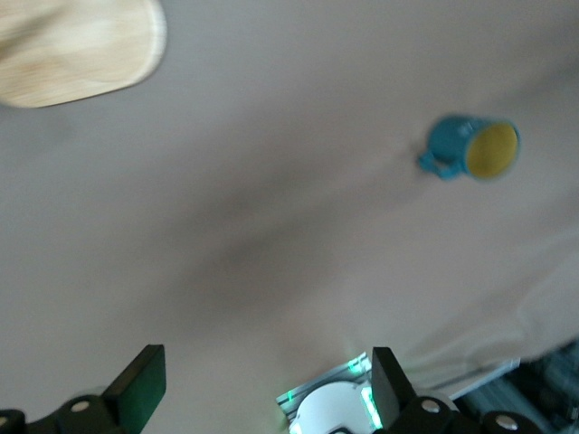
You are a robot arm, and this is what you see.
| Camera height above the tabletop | 48 centimetres |
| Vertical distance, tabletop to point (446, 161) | 5 centimetres |
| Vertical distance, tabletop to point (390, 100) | 0 centimetres |
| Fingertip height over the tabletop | 35 centimetres |
